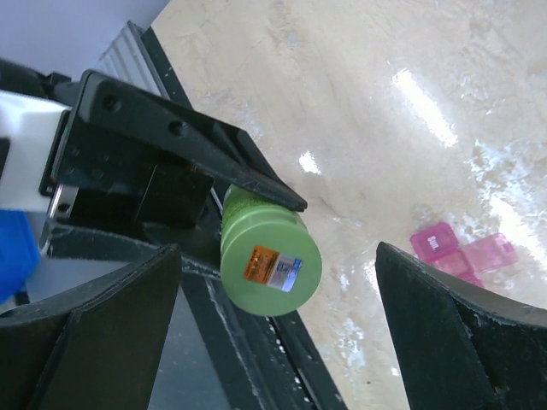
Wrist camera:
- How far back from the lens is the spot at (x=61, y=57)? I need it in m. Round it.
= 0.60
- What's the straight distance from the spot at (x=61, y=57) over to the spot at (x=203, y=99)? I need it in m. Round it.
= 0.31
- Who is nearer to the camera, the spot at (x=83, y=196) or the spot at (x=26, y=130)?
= spot at (x=26, y=130)
